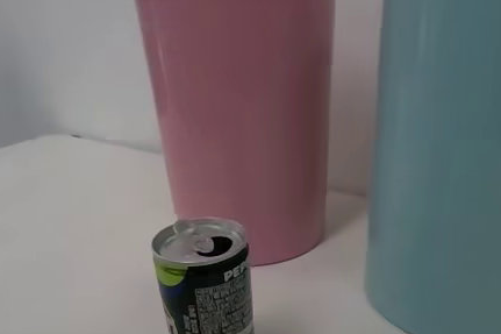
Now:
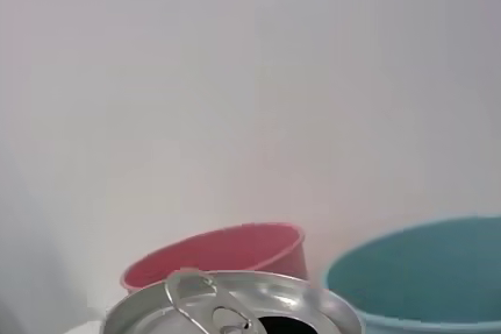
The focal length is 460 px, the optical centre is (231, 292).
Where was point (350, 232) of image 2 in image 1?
[373, 6]
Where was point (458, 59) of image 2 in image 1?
out of view
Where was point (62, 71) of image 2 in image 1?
out of view
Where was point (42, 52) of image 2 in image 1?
out of view
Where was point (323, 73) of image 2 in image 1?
out of view
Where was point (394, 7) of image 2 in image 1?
out of view
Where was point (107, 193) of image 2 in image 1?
out of view
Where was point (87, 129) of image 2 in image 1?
out of view
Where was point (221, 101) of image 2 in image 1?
out of view
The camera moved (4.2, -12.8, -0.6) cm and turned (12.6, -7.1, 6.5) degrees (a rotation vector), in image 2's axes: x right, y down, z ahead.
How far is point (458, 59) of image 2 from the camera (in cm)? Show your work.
Match in image 1: out of view, so can't triangulate
Depth ≈ 34.2 cm
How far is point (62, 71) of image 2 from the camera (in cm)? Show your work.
Match in image 1: out of view, so can't triangulate
Depth ≈ 67.4 cm
